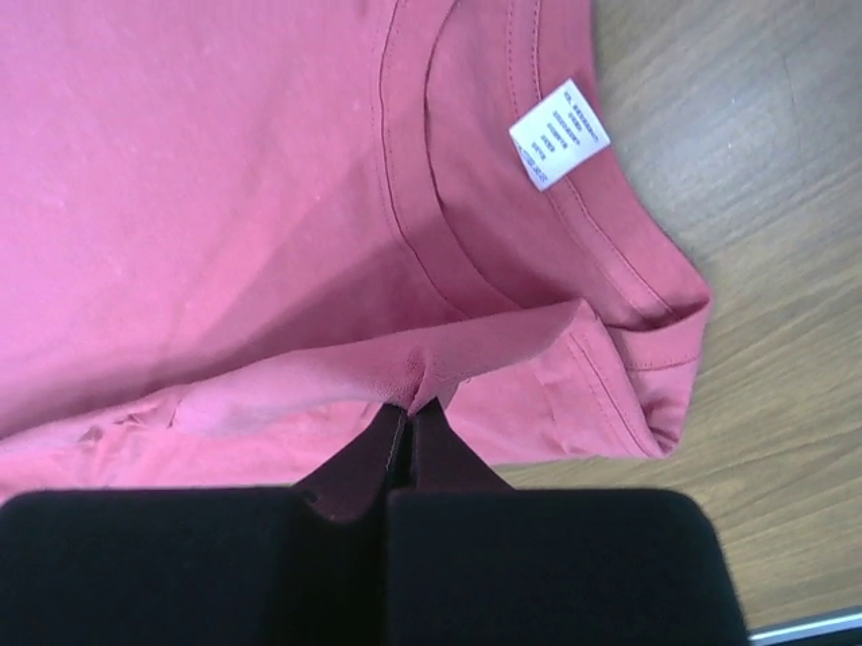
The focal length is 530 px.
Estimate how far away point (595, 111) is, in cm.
18.7
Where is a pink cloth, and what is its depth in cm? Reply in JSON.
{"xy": [276, 222], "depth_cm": 23.9}
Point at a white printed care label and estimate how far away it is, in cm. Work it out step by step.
Pixel: (560, 133)
Opposite edges: (521, 159), (592, 109)
Apparent size = sqrt((592 - 521)**2 + (159 - 109)**2) = 87 px
Actual size ~ 3.0 cm
Distance = focal length * actual size / apparent size = 530 * 3.0 / 87 = 18.3 cm
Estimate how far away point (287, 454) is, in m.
0.31
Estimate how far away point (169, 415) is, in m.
0.31
